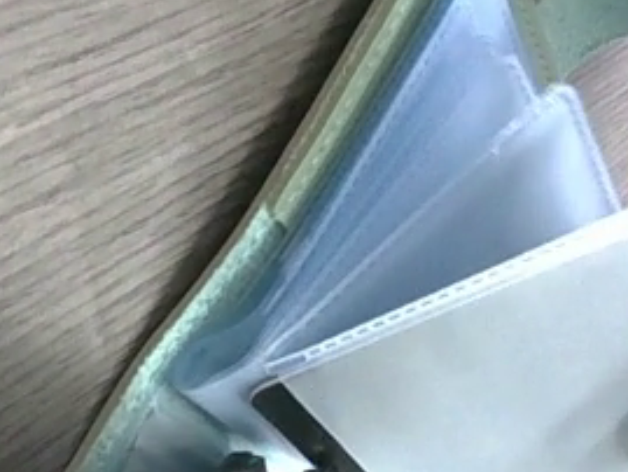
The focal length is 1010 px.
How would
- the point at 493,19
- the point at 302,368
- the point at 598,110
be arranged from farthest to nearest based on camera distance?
the point at 598,110 > the point at 493,19 > the point at 302,368

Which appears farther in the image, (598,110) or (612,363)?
(598,110)

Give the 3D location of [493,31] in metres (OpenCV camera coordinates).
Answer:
(0.029, -0.032, 0.166)

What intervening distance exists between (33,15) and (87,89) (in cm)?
1.0

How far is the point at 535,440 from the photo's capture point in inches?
5.81

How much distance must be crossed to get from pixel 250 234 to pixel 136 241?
1.9cm

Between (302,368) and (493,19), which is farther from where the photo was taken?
(493,19)

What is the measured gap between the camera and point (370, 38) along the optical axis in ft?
0.459

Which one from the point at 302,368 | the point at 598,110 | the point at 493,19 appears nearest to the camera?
the point at 302,368

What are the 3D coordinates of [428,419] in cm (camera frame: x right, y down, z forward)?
(1.6, 2.6, 14.3)

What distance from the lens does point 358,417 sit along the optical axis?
0.142 metres

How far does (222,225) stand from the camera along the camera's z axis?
131 mm

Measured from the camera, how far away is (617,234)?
125 mm

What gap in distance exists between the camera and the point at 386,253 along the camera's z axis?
0.152 meters

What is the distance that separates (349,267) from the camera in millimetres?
148

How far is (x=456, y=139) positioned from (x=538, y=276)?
4.2 cm

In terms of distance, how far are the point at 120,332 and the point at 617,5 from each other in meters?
0.109

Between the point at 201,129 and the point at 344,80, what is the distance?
2.4cm

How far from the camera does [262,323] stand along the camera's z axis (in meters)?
0.138

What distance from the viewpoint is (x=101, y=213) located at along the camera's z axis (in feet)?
0.374

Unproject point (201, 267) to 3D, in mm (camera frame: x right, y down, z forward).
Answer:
(-14, 4, 131)
